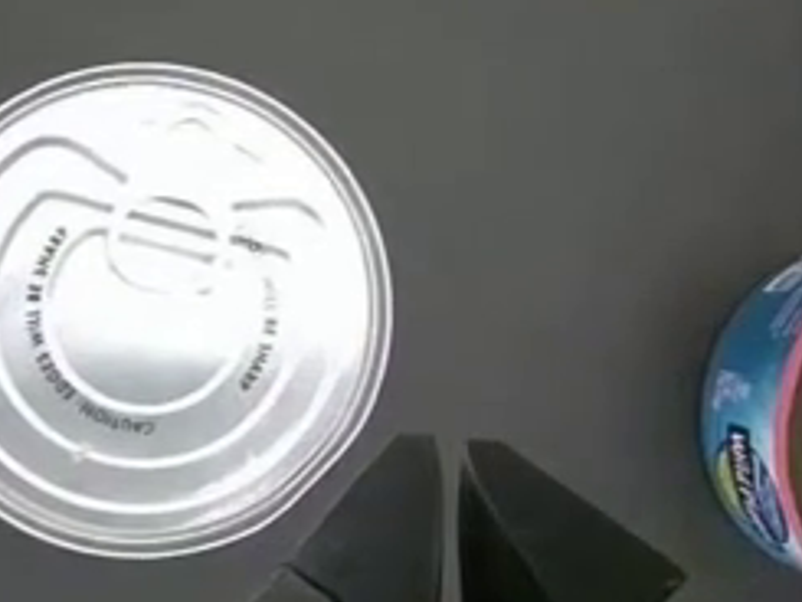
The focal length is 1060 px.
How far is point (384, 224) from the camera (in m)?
0.229
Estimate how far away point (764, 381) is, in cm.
22.4
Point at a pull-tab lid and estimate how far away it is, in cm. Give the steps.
Pixel: (142, 299)
Edges: (140, 67), (140, 554)
Size in pixels = 554 − 67 = 487 px
True size ≈ 8.3 cm
Distance from the camera = focal length × true size ÷ size in pixels = 1060 × 8.3 ÷ 487 = 18.1 cm
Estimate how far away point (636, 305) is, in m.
0.246
